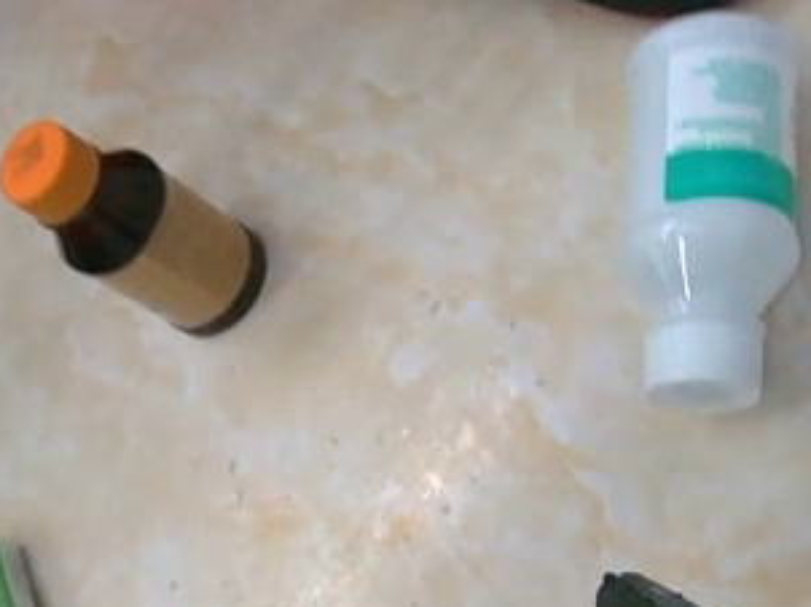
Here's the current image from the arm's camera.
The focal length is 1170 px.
Length of the white bottle seen at x=712, y=65? Give it in cm.
=> 10.4 centimeters.
I'm about to grab the white bottle seen at x=712, y=65. How wide is it? Give it in cm.
=> 4.0 centimeters.
I need to know which of the orange-capped bottle seen at x=151, y=240 and the white bottle seen at x=712, y=65 is farther from the camera.
=> The orange-capped bottle.
